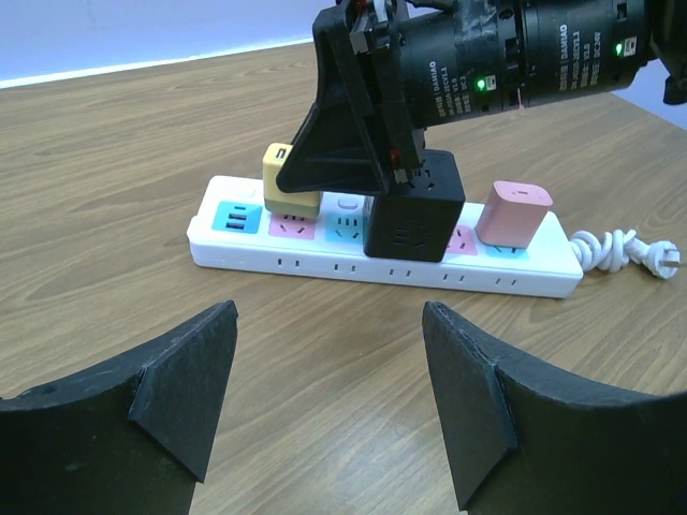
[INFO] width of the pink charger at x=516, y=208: 4.1 cm
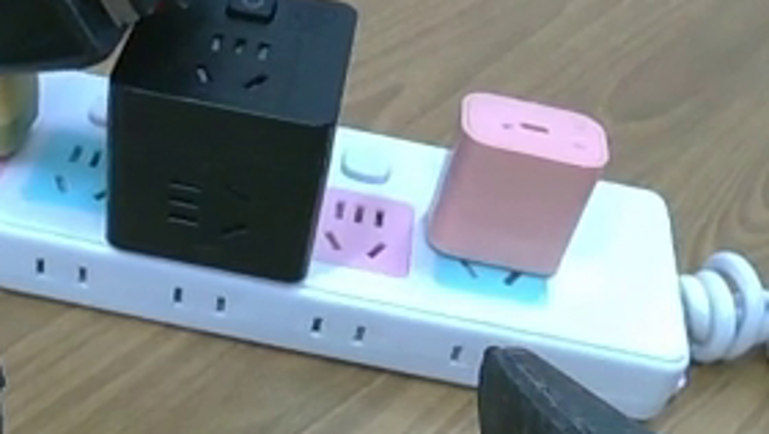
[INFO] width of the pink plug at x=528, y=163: 4.0 cm
